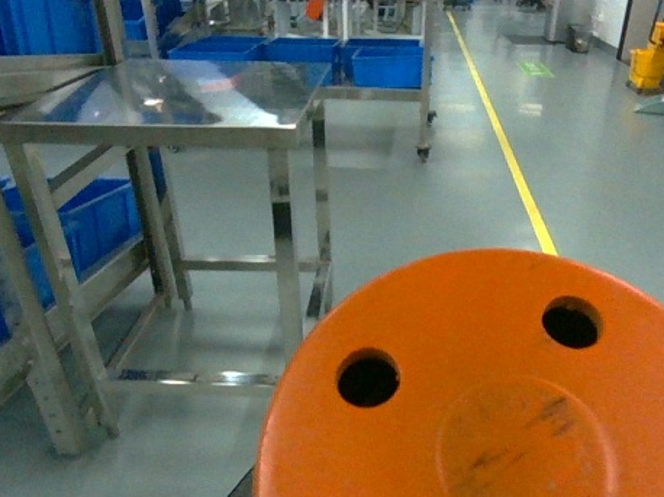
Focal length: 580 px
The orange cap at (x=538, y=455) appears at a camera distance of seven centimetres.
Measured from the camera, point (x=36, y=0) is one hundred thirty-nine centimetres away.
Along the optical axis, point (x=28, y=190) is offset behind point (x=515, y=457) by one hundred nine centimetres.
